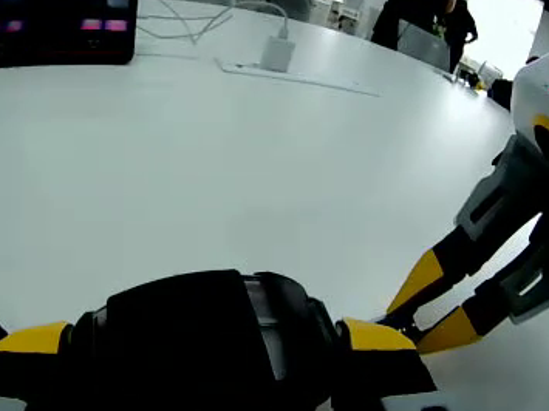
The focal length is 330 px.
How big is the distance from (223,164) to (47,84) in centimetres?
23.0

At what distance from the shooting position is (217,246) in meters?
0.202

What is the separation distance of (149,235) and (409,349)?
159 mm

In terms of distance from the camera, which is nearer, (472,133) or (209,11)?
(472,133)

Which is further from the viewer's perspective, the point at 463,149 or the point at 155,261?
the point at 463,149

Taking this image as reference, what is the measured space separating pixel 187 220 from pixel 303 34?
2.650 ft

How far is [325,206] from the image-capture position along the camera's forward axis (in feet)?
0.879

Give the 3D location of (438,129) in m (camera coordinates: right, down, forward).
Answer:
(0.319, -0.135, 0.557)

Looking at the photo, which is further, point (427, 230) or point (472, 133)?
point (472, 133)

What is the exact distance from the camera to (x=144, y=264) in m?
0.174

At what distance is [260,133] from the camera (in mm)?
325

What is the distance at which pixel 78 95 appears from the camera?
280 mm

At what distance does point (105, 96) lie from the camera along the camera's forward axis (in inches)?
11.51

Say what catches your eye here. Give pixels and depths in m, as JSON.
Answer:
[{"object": "black tape measure case", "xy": [194, 394], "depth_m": 0.068}]

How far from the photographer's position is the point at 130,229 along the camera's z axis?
188mm

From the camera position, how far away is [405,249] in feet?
0.851

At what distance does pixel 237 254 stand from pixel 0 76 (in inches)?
14.02

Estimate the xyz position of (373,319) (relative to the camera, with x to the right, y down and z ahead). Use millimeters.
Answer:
(66, 74, 198)
